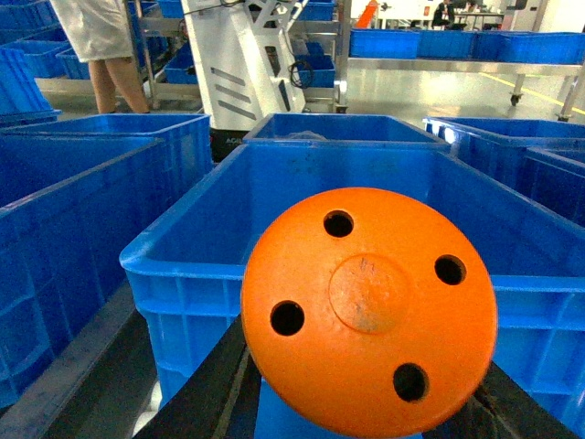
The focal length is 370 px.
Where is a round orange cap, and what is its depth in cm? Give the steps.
Pixel: (367, 296)
Opposite edges: (241, 313), (495, 313)
Apparent size = 495 - 241 = 254 px
Real size ≈ 4.7 cm
Depth = focal length · real size / apparent size = 370 · 4.7 / 254 = 6.8 cm
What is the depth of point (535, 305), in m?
0.21
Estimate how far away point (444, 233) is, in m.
0.07
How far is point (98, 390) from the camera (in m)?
0.33
